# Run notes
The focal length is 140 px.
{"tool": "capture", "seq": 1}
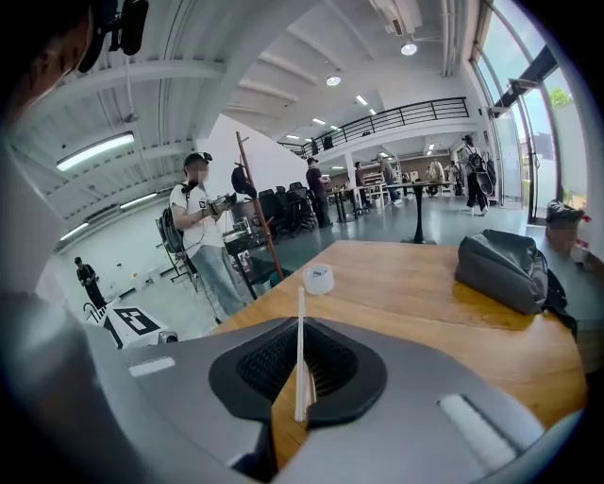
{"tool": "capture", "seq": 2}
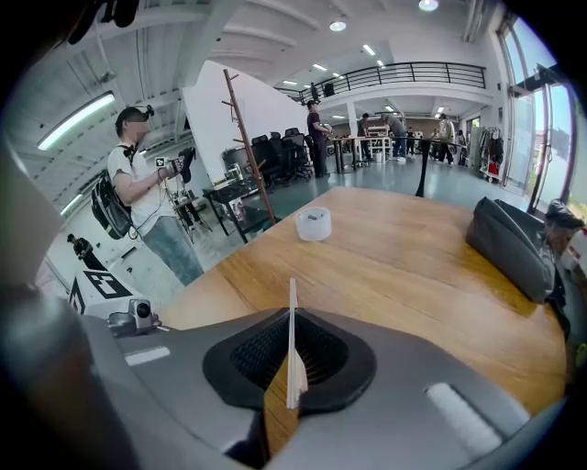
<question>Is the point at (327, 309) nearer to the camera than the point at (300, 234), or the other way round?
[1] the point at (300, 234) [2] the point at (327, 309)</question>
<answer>2</answer>
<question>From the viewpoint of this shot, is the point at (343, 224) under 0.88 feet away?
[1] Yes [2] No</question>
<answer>2</answer>
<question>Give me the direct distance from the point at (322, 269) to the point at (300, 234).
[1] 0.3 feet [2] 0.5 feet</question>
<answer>2</answer>
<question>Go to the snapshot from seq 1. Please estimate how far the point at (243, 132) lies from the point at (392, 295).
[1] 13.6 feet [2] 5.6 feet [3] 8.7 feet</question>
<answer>1</answer>
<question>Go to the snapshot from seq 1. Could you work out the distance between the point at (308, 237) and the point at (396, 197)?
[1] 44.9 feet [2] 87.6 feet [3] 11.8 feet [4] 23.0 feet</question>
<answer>3</answer>
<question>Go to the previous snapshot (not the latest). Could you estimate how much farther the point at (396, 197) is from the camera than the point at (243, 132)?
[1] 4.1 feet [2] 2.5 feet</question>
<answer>1</answer>
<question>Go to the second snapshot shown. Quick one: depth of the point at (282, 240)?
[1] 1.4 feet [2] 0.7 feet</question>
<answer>1</answer>
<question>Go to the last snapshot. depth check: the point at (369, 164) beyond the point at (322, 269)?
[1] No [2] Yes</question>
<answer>2</answer>
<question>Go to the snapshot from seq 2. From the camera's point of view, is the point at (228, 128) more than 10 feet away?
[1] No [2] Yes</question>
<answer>1</answer>
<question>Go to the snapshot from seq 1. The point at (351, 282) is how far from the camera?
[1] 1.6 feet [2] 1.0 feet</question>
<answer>1</answer>
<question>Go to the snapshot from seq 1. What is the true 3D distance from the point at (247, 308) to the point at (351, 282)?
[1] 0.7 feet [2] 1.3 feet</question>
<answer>2</answer>
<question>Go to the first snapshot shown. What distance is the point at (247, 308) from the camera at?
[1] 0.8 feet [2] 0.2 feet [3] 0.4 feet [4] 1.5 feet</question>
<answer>4</answer>
